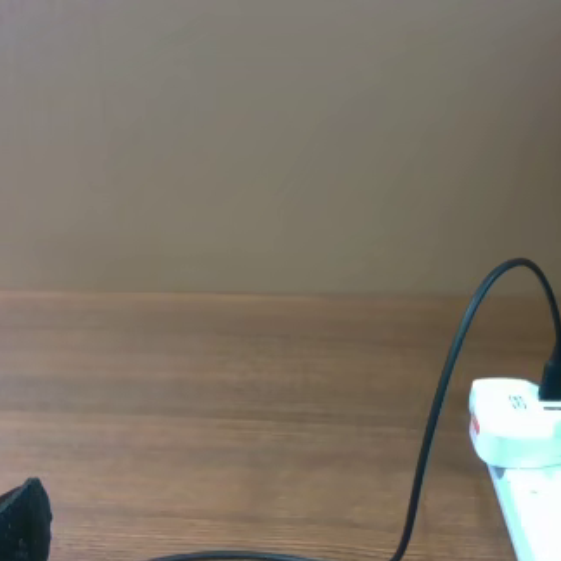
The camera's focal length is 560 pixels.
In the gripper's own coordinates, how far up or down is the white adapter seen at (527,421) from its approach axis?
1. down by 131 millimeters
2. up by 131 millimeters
1. down by 131 millimeters
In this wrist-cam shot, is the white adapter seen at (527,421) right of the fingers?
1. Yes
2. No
1. Yes
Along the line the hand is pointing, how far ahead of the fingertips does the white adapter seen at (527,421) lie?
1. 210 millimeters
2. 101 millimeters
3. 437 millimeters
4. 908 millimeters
1. 210 millimeters
